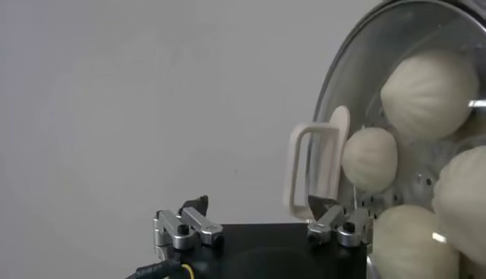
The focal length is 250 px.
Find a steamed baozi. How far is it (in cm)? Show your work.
Position in the image: (430, 87)
Opposite edges: (411, 136), (445, 51)
Size in the image = sqrt((445 - 411)^2 + (136 - 51)^2) = 92 px
True size: about 7.4 cm
Distance from the camera = focal length * true size / size in the image = 250 * 7.4 / 92 = 20.1 cm
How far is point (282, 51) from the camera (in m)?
0.489
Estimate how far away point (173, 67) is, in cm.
49.4
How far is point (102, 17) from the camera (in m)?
0.484
